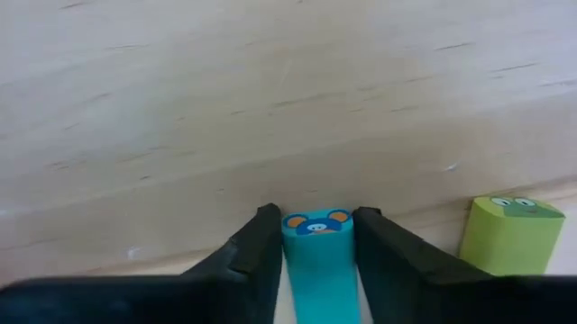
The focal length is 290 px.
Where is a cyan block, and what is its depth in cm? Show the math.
Location: (317, 256)
Endpoints: (287, 271), (355, 265)
Size in the image = √((355 - 287)² + (271 - 265)²) = 68 px
True size ≈ 2.2 cm
Distance = focal length · true size / size in the image = 290 · 2.2 / 68 = 9.4 cm
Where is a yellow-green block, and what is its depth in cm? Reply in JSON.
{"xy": [512, 236], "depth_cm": 9.5}
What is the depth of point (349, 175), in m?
0.103
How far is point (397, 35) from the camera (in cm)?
8.7
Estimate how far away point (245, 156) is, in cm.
10.2
